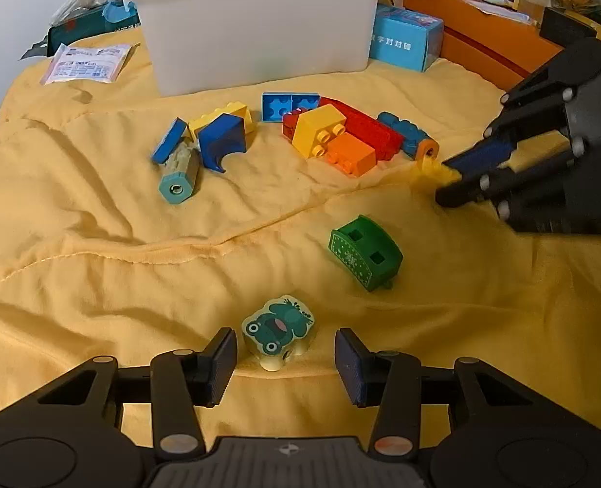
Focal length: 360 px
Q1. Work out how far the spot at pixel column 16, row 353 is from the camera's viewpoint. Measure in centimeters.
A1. 14.4

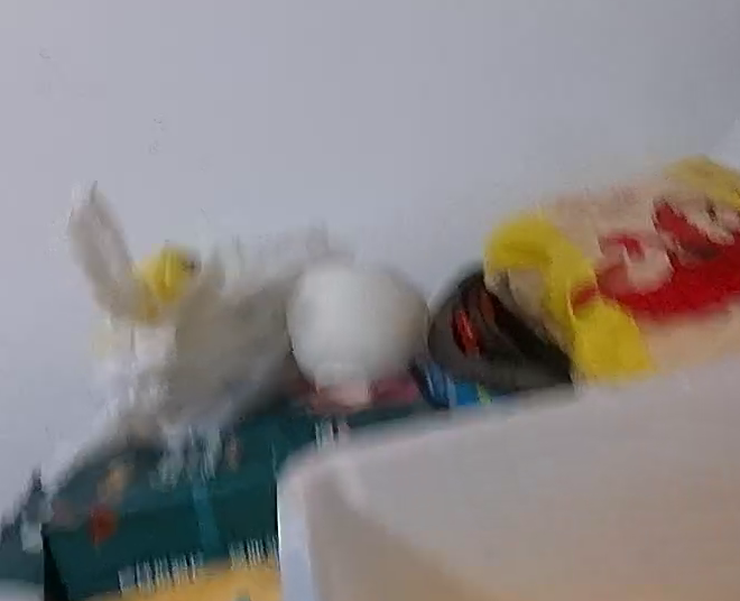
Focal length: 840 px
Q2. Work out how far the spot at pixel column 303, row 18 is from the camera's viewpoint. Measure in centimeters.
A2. 62.8

